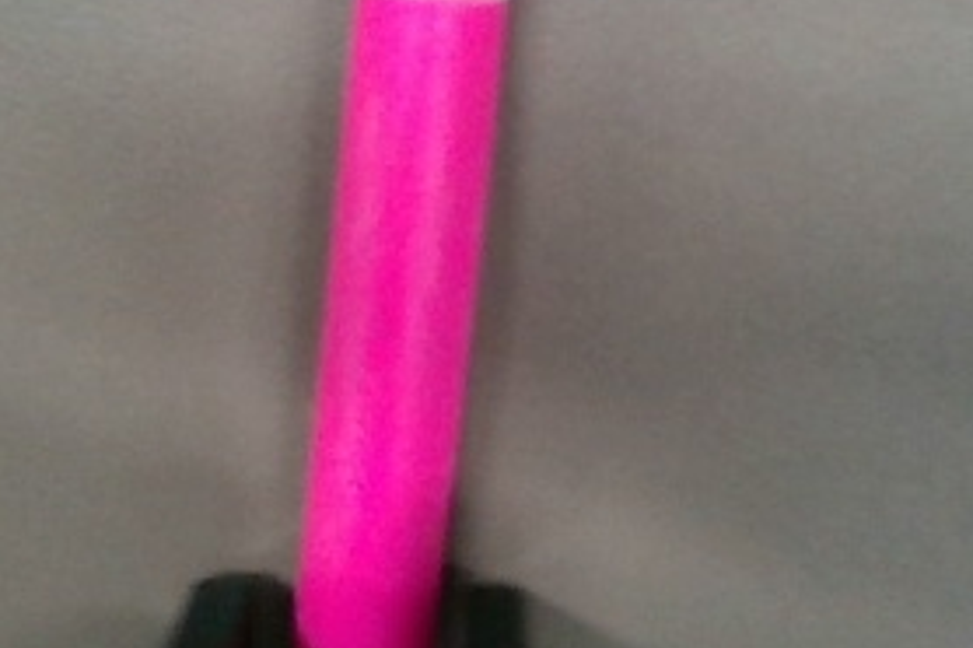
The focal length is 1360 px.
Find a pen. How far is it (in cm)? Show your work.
Location: (411, 278)
Endpoints: (332, 230), (485, 246)
Size in pixels = √((485 - 332)² + (246 - 230)²) = 154 px
True size ≈ 1.6 cm
Distance = focal length · true size / size in pixels = 1360 · 1.6 / 154 = 14.1 cm
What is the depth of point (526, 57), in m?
0.14
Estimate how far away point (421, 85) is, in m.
0.13
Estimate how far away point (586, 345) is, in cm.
14.8
